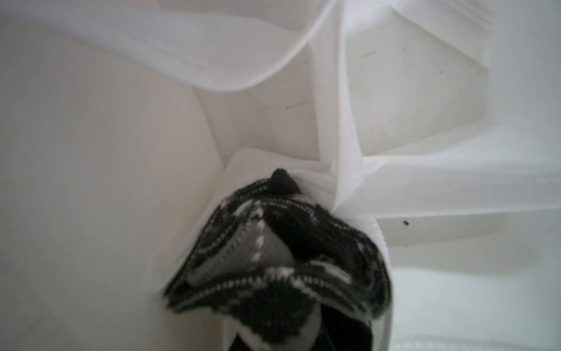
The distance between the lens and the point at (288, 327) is 0.053 m.
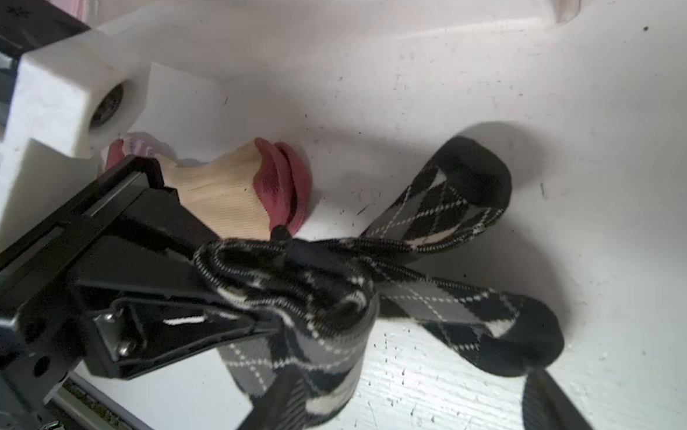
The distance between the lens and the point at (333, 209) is 0.286 m.
